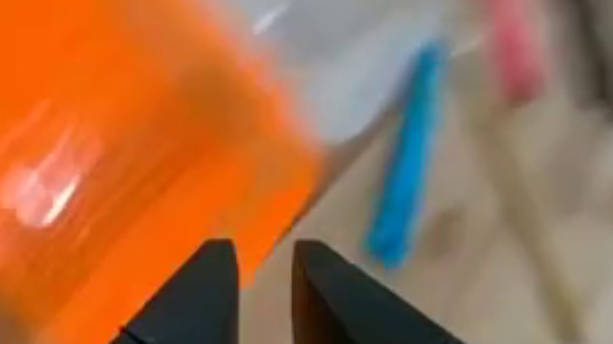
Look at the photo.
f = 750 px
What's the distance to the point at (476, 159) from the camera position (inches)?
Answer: ~17.6 inches
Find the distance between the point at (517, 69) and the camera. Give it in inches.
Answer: ~19.5 inches
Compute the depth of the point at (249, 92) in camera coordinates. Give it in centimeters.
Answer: ~34.3 centimeters
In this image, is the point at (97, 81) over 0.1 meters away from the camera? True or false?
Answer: True
